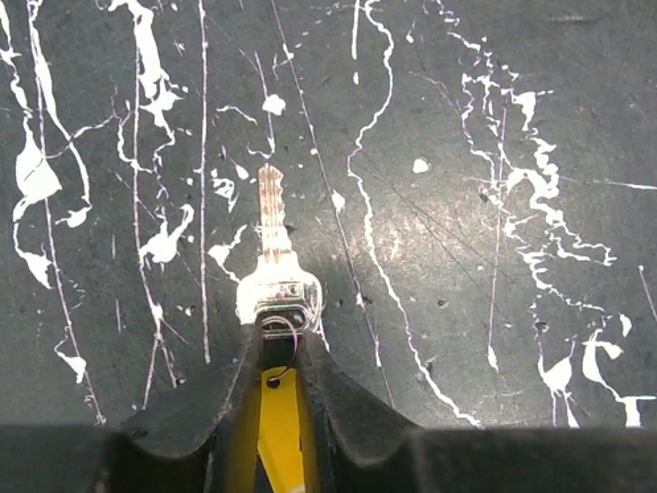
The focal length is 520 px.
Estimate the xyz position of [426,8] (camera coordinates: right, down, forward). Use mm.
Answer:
(30, -73, 166)

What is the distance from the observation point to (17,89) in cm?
16.3

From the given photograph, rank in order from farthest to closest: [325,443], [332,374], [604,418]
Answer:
[604,418]
[332,374]
[325,443]

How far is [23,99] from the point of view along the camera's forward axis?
16.3 cm

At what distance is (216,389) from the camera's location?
9.4 cm

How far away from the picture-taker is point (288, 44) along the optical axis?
0.540 ft

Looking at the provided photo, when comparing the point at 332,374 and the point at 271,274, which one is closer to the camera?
the point at 332,374

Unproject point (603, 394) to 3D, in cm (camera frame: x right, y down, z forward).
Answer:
(8.0, 4.3, 15.5)

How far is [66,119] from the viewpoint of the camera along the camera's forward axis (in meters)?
0.16

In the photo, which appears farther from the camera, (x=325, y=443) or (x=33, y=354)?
(x=33, y=354)

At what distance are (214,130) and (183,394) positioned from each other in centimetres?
9.5

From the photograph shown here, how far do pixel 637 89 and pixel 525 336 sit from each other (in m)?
0.08

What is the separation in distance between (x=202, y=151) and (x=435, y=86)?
0.07 m

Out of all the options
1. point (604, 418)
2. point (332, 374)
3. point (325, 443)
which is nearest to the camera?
point (325, 443)

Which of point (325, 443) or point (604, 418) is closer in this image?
point (325, 443)

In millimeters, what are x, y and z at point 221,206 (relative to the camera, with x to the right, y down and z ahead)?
(-33, -12, 160)

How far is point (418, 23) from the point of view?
0.542 ft

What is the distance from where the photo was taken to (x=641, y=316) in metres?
0.16

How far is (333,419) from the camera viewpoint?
3.21 inches

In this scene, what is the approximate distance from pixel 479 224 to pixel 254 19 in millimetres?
94

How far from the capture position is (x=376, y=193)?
0.16 m

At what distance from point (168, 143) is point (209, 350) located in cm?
6.6

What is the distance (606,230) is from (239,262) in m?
0.11
